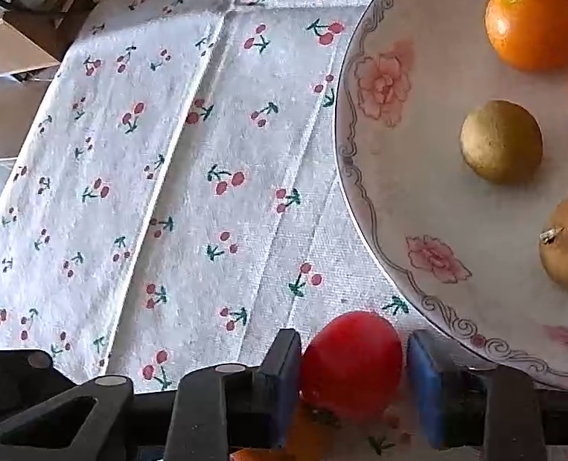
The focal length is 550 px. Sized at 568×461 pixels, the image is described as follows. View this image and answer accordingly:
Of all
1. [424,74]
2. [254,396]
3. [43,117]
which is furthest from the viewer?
[43,117]

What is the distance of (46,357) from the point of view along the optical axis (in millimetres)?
161

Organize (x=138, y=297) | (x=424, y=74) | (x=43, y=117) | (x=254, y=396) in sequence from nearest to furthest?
(x=254, y=396) → (x=424, y=74) → (x=138, y=297) → (x=43, y=117)

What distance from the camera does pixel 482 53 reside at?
0.580 ft

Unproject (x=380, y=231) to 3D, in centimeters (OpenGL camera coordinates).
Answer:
(2.6, 0.0, -15.1)

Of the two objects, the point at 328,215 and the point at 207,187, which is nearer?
the point at 328,215

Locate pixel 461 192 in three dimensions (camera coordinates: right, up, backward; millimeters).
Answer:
(55, 12, -165)

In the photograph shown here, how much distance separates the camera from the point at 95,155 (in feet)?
0.908

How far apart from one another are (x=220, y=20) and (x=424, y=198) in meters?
0.160

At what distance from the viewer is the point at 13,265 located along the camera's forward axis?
0.917 feet

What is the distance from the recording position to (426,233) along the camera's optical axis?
0.512 feet

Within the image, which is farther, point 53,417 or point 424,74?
point 424,74

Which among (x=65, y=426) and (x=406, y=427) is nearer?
(x=65, y=426)

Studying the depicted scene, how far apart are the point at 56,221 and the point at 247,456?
0.178 m

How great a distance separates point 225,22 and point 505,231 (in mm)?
179

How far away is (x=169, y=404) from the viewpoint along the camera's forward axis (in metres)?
0.096

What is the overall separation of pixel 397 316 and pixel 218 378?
0.292 feet

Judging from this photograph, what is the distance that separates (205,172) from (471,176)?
0.378ft

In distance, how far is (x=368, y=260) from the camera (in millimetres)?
186

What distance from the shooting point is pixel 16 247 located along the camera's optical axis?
11.17 inches

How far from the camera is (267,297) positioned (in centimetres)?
19.9

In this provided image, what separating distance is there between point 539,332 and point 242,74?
17.4 centimetres

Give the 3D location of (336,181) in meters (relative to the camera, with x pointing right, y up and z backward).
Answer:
(0.019, 0.018, -0.203)
